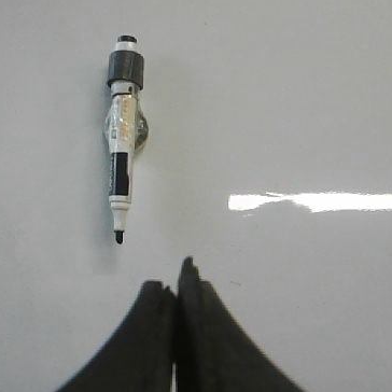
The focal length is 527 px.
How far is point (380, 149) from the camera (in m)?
0.366
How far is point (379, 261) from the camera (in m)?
0.357
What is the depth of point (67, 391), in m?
0.075
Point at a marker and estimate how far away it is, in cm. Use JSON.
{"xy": [123, 141], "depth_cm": 34.2}
